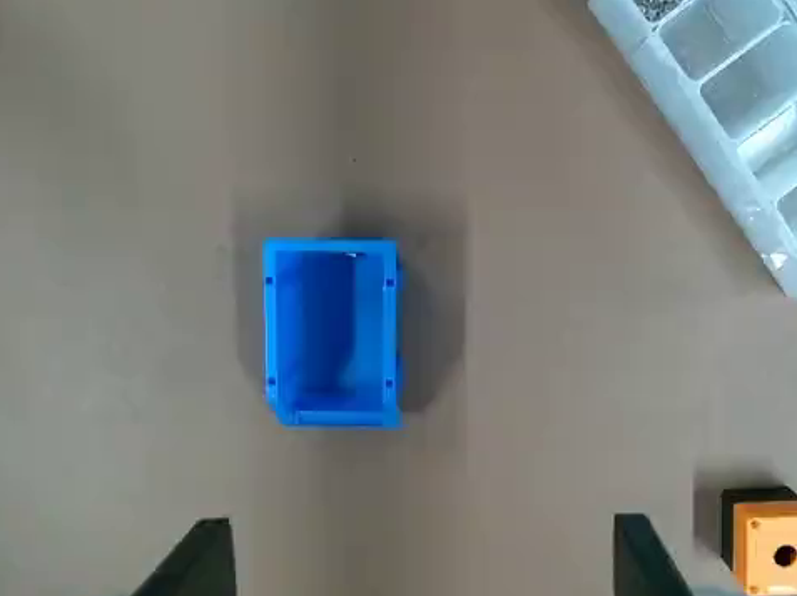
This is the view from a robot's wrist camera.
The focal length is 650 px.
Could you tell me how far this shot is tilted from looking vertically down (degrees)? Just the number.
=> 10
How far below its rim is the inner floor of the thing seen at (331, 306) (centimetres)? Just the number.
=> 8.1
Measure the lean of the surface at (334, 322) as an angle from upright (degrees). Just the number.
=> 86
